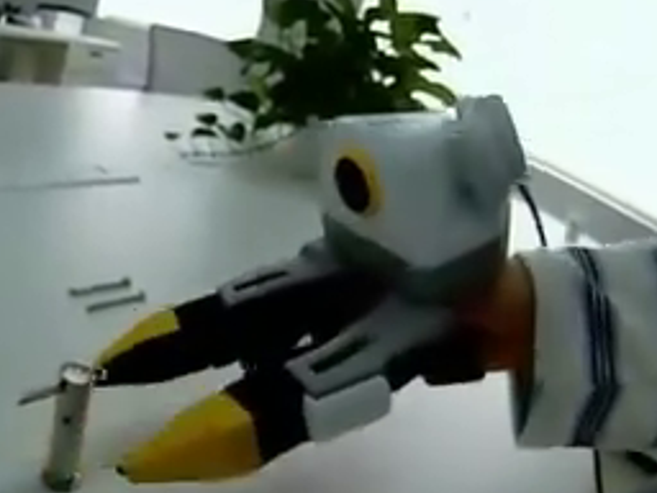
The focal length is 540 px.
How far away from the viewer does pixel x=450, y=34 sit? (Unit: cm) Tell me briefly.

257.5 cm.

Depth of pixel x=478, y=368 minus depth of pixel x=224, y=430? (Unit: cm) Tell me briefly.

6.0 cm more distance.

For pixel x=139, y=3 and pixel x=573, y=489, how much farther from the camera is the first? (Unit: cm) Tell me briefly.

Something like 334.3 cm.

Checking: how far is pixel x=75, y=62 from my camera right now? (Unit: cm) Tell me briefly.

Somewhere near 293.9 cm.

the depth at pixel x=378, y=139? (Unit: cm) Answer in a sentence.

It's about 20.9 cm away.

